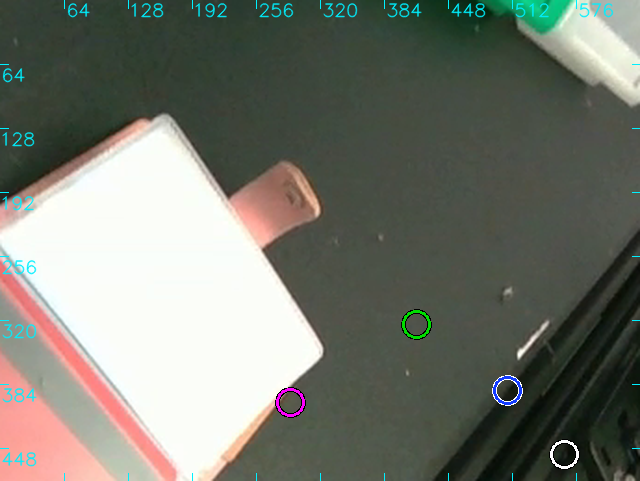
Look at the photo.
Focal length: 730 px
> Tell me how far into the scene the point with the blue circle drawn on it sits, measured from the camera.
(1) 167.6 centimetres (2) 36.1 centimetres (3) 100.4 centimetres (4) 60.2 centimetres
(2) 36.1 centimetres
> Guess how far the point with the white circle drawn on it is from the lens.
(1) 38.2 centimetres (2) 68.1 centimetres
(1) 38.2 centimetres
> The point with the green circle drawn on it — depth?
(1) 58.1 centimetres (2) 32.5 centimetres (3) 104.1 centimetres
(2) 32.5 centimetres
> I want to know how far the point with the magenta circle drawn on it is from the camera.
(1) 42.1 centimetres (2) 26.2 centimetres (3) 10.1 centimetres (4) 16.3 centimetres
(2) 26.2 centimetres
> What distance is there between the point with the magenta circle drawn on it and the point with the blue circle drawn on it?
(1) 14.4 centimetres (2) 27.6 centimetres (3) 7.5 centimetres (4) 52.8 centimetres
(1) 14.4 centimetres
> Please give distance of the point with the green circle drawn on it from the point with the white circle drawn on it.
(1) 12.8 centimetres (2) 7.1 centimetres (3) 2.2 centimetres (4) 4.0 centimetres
(1) 12.8 centimetres
